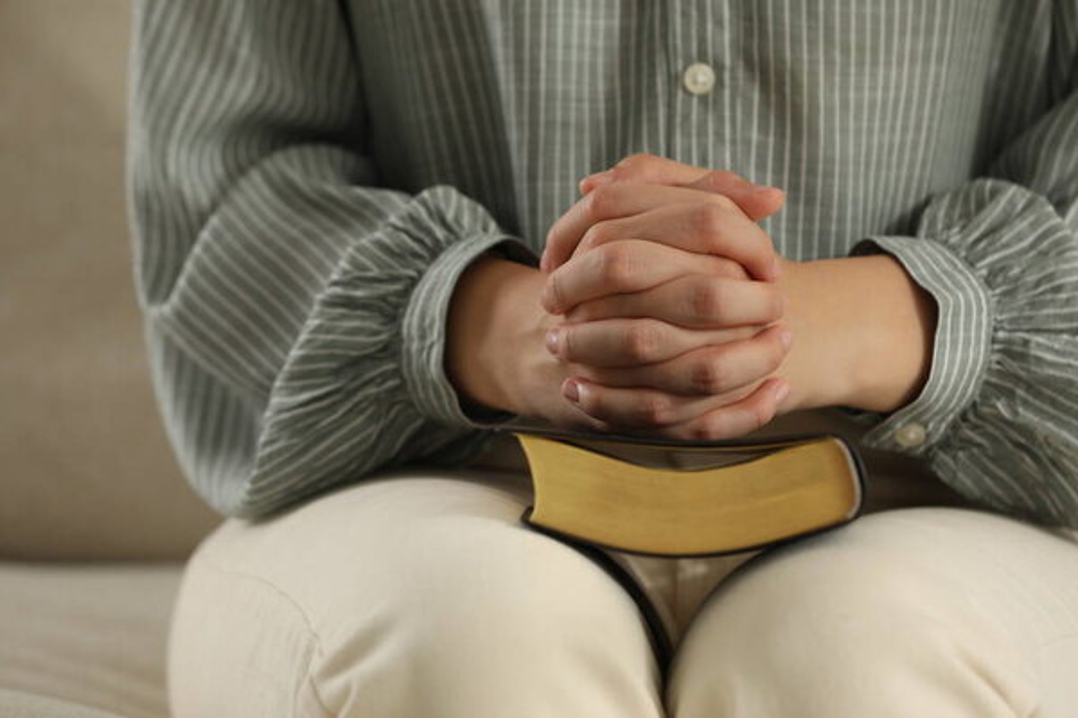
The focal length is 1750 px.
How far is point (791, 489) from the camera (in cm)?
67.9
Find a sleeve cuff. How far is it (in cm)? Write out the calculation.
Location: (947, 343)
Edge pixels: (926, 453), (944, 246)
Apparent size = √((944 − 926)² + (453 − 246)²) = 208 px
Physical size ≈ 9.0 cm
Depth = focal length × physical size ÷ apparent size = 1750 × 9.0 ÷ 208 = 75.7 cm
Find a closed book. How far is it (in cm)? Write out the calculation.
Location: (690, 490)
Edge pixels: (536, 487), (863, 490)
Apparent size = √((863 − 536)² + (490 − 487)²) = 327 px
Physical size ≈ 12.7 cm
Depth = focal length × physical size ÷ apparent size = 1750 × 12.7 ÷ 327 = 68.0 cm
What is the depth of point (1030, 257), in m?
0.775
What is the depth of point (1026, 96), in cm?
88.5
